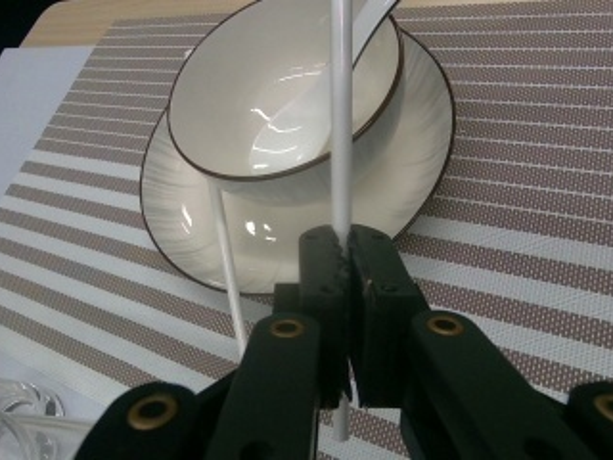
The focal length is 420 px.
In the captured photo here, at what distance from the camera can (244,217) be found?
0.808 ft

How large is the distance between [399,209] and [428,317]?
14.0 cm

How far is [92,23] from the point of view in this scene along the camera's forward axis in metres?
0.414

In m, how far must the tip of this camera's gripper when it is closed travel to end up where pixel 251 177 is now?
0.072

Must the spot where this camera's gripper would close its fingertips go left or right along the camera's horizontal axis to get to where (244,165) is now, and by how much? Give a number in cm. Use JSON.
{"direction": "left", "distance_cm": 4.2}

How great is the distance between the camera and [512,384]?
5.7 centimetres

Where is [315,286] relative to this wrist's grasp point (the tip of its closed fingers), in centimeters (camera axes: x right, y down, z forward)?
(-0.6, 0.4, -3.1)

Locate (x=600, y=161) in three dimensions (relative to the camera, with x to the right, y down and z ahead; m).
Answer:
(0.143, -0.033, 0.202)

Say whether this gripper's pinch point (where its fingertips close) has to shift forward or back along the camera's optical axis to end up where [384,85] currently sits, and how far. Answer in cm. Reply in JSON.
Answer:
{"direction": "forward", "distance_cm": 7.5}

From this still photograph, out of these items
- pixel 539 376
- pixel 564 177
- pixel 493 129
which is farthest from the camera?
pixel 493 129

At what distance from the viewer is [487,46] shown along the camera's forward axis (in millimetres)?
251

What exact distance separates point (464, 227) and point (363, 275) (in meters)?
0.144

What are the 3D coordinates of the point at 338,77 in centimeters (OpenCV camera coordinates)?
(0.7, -3.6, 9.8)

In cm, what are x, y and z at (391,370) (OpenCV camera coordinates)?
(1.6, 2.6, 7.8)

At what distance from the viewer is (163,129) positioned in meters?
0.265

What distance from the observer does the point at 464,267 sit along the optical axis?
0.203 meters

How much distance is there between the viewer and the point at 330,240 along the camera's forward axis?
0.105 metres

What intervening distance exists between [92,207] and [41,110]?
14.7 cm

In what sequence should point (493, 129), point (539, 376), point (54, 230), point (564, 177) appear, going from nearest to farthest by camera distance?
point (539, 376) → point (564, 177) → point (493, 129) → point (54, 230)

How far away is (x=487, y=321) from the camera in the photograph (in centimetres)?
19.0

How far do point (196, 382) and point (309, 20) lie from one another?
0.200m

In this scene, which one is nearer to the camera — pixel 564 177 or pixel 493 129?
pixel 564 177

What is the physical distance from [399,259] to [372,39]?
5.49 inches

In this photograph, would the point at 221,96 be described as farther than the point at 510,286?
Yes

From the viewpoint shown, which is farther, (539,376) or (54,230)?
(54,230)

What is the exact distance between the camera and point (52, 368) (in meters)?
0.256

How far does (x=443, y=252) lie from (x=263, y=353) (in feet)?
0.532
